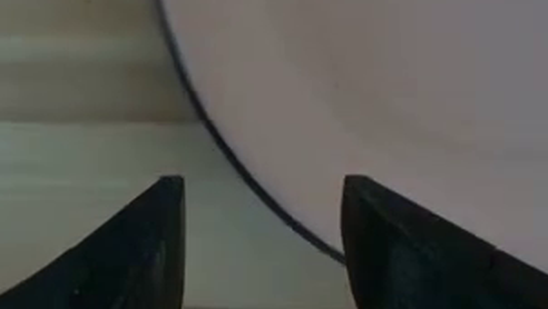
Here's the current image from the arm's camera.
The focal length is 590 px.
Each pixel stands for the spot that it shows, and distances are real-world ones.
line length point <173, 157> to point <234, 300> = 1.8 inches
far object point <111, 231> vs point <347, 142> = point <347, 142>
point <234, 288> z-depth = 6.8 inches
point <129, 100> observed depth = 6.1 inches
